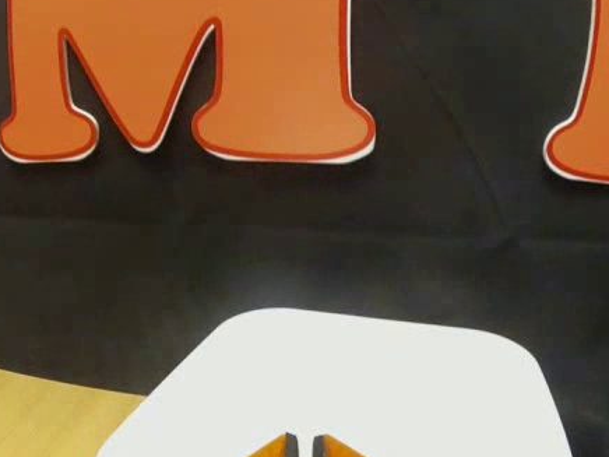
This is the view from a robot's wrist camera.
Q: distance between the point at (111,362) and the point at (387,41)?
[A] 0.47m
[B] 0.90m
A
How far does the point at (594,80) lie from the point of view of this shot?
[A] 0.30m
[B] 0.15m
A
Guess how far the point at (387,41) is from the lens.
[A] 2.60m
[B] 0.30m
[C] 1.26m
[D] 0.61m
B
Please report the distance between the lens and the point at (111,362).
[A] 0.47m
[B] 0.07m
[C] 0.25m
[D] 0.13m
A
Out of the point at (411,372) and the point at (380,217), which one is the farther away?
[A] the point at (380,217)
[B] the point at (411,372)
A
Could you estimate how far the point at (57,252) is from the camera?
[A] 0.58m
[B] 0.86m
[C] 0.39m
C
